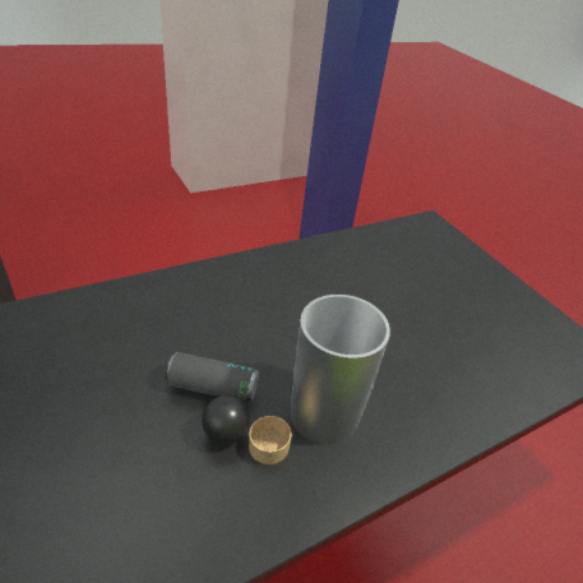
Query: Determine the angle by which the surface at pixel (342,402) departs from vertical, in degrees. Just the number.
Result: 1
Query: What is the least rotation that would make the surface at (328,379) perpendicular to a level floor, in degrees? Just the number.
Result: 1
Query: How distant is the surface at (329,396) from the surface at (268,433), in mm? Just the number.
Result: 139
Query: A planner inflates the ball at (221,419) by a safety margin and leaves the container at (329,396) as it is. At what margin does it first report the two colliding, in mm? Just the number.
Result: 66
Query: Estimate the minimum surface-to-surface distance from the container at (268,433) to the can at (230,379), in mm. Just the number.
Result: 42
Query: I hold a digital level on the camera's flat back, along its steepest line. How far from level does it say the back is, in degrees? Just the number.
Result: 50
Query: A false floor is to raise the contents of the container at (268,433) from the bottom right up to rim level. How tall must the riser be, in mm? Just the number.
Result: 30
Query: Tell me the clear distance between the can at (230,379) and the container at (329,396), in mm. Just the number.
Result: 58
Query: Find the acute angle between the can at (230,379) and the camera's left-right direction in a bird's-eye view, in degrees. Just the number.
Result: 12
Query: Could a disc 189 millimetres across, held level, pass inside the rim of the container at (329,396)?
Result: No.
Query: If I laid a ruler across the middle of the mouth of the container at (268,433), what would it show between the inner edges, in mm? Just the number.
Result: 56
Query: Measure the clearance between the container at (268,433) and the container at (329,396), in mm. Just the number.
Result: 19
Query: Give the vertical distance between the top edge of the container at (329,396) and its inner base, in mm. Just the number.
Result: 192
